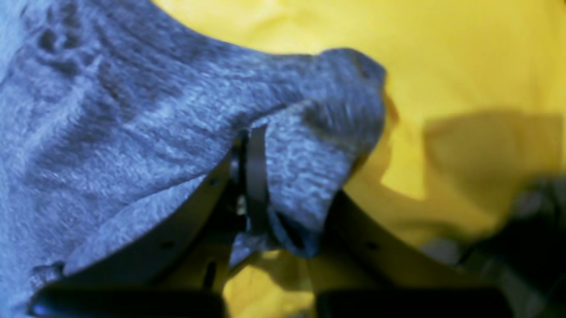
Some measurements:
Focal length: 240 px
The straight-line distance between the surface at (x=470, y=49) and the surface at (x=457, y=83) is 1.8 cm.
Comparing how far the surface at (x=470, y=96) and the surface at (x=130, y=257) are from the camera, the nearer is the surface at (x=130, y=257).
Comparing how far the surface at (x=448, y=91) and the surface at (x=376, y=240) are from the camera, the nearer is the surface at (x=376, y=240).
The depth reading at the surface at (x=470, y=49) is 12.3 cm.
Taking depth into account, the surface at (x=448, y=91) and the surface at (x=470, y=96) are 1.1 cm apart.
